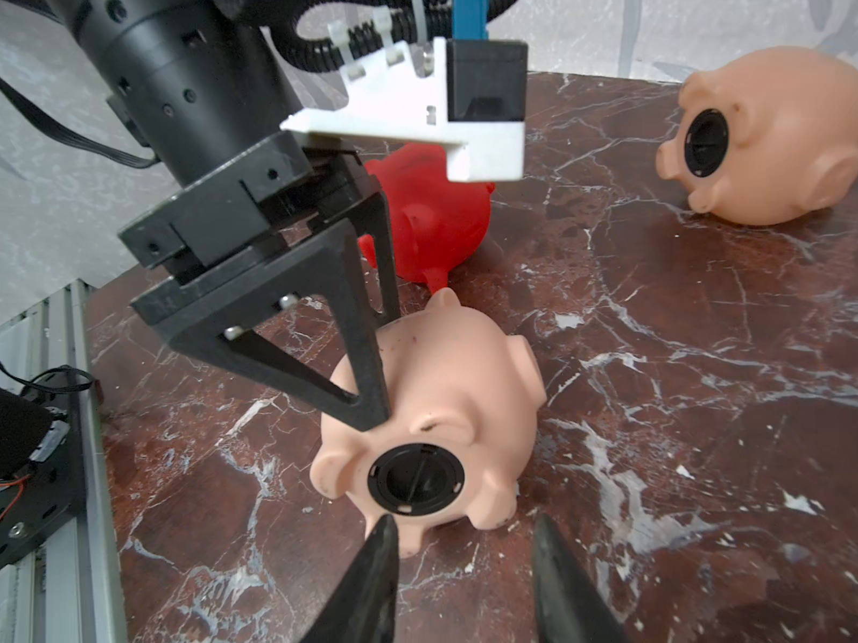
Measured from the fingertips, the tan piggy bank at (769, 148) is 11 inches away.
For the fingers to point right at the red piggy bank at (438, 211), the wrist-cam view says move up.
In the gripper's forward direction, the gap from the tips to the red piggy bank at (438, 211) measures 9 inches.
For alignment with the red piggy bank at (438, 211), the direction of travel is left.
